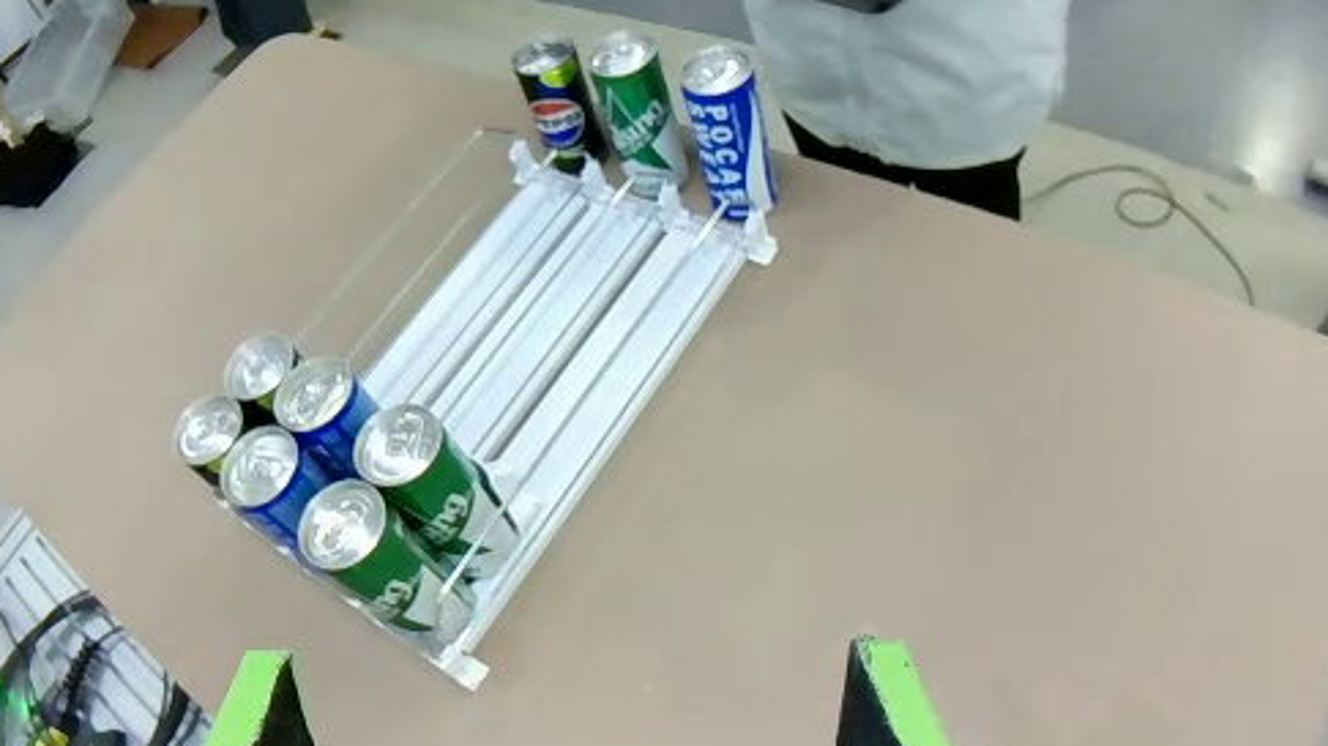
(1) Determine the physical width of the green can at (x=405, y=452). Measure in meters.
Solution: 0.048 m wide.
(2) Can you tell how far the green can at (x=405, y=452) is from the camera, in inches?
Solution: It's about 20.5 in away.
